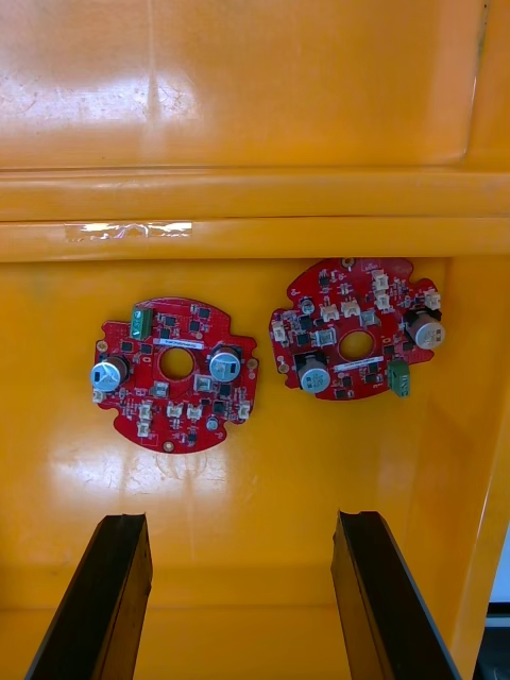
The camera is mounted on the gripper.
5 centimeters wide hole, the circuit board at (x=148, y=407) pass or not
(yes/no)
no
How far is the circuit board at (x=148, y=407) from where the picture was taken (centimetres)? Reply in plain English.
The image puts the circuit board at (x=148, y=407) at a depth of 23.5 centimeters.
